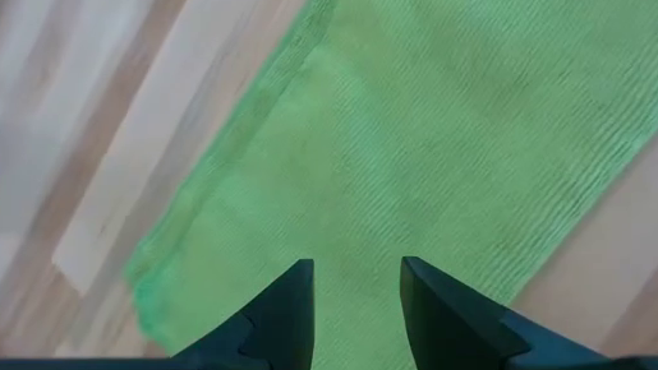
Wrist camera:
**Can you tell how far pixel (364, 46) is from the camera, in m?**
That's 0.191 m.

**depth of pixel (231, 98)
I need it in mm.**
Around 220 mm.

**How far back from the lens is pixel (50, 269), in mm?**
The depth is 260 mm.

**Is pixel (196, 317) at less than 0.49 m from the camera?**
yes

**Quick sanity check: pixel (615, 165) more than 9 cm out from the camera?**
yes

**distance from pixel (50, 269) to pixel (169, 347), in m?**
I get 0.115 m.

